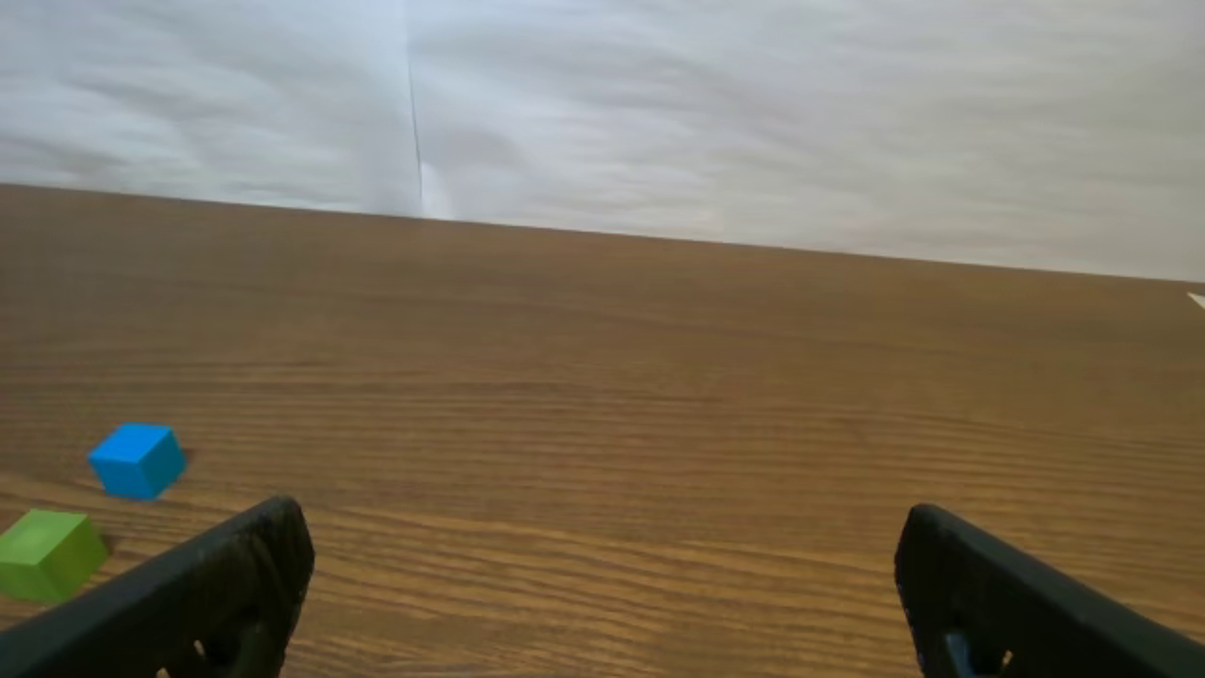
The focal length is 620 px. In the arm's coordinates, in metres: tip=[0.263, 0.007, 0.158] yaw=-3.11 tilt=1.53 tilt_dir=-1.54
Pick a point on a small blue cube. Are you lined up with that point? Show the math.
Small blue cube: at (136, 460)
Going straight down, the gripper lands: below the picture
Offset right in the picture ≈ -0.227 m
Offset up in the picture ≈ 0.158 m
Picture right, in the arm's axes = (cos(yaw), sin(yaw)) = (cos(-3.11), sin(-3.11)) = (-1.000, -0.032)
Picture up, in the arm's axes = (-sin(yaw), cos(yaw)) = (0.032, -1.000)
Move = offset right × picture right + offset up × picture up = -0.227 × (-1.000, -0.032) + 0.158 × (0.032, -1.000) = (0.232, -0.151) m
Target = tip + move = (0.263, 0.007) + (0.232, -0.151) = (0.495, -0.144) m
Length of the move = √(0.232² + (-0.151)²) = 0.277 m
Lined up (within 0.02 m)? 0.277 ≥ 0.02, so no
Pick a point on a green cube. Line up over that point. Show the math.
Green cube: at (51, 547)
Going straight down, the gripper lands: below the picture
Offset right in the picture ≈ -0.225 m
Offset up in the picture ≈ 0.102 m
Picture right, in the arm's axes = (cos(yaw), sin(yaw)) = (cos(-3.11), sin(-3.11)) = (-1.000, -0.032)
Picture up, in the arm's axes = (-sin(yaw), cos(yaw)) = (0.032, -1.000)
Move = offset right × picture right + offset up × picture up = -0.225 × (-1.000, -0.032) + 0.102 × (0.032, -1.000) = (0.228, -0.095) m
Target = tip + move = (0.263, 0.007) + (0.228, -0.095) = (0.491, -0.088) m
Length of the move = √(0.228² + (-0.095)²) = 0.247 m
Lined up before the move (within 0.02 m)? 0.247 ≥ 0.02, so no
